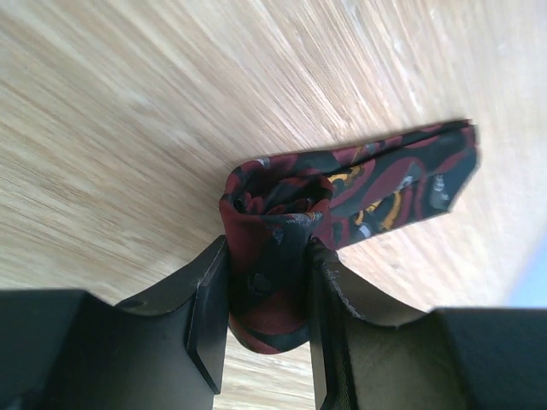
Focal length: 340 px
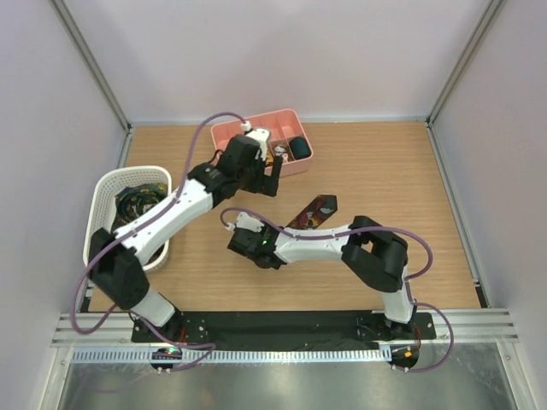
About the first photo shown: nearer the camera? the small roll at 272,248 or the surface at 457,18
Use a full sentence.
Between the surface at 457,18 and the small roll at 272,248, the nearer to the camera turns out to be the small roll at 272,248.

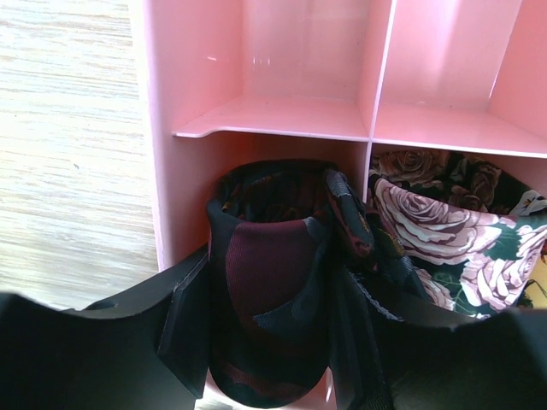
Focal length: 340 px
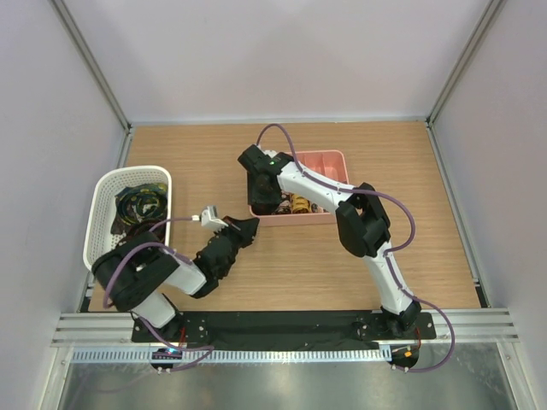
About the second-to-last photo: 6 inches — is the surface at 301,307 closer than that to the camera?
yes

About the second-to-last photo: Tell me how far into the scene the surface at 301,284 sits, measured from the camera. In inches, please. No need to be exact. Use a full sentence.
The depth at the surface at 301,284 is 4 inches.

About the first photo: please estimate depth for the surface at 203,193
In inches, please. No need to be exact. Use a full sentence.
From where the picture was taken, the surface at 203,193 is about 6 inches away.

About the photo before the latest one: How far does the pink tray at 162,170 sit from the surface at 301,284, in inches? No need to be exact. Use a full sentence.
In the real scene, the surface at 301,284 and the pink tray at 162,170 are separated by 2 inches, point to point.

